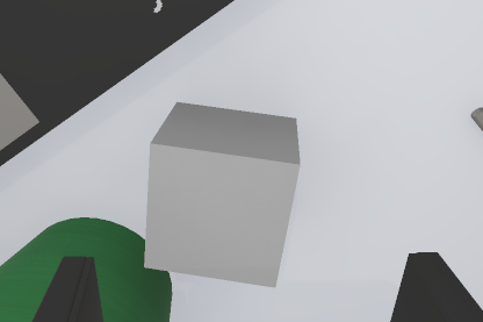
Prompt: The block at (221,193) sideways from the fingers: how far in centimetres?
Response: left 0.4

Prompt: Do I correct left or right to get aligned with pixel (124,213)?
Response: left

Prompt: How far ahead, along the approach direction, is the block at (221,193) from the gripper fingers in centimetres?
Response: 3.4

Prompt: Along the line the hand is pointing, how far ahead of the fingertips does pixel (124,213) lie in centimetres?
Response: 7.3

